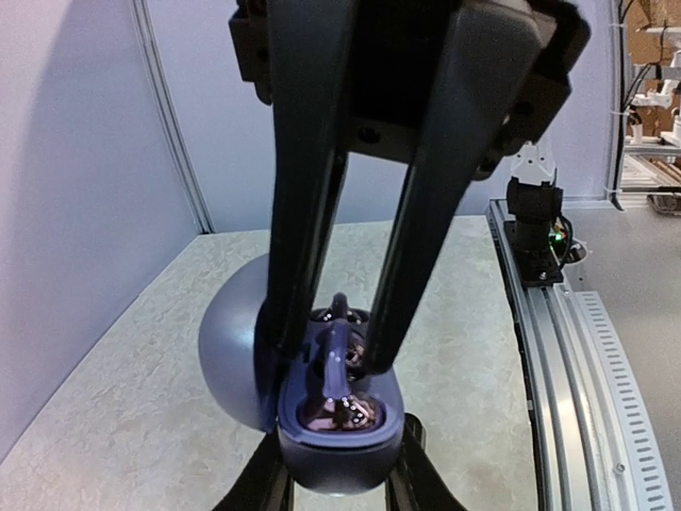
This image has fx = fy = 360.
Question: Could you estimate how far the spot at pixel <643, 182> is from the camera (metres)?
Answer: I'd estimate 0.691 m.

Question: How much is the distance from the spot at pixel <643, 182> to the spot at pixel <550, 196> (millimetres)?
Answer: ~540 mm

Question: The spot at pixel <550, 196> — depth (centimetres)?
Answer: Somewhere near 45.8 cm.

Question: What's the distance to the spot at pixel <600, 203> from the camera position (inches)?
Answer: Around 25.4 in.

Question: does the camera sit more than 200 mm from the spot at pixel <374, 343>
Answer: No

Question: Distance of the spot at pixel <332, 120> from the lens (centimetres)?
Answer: Roughly 6.1 cm.

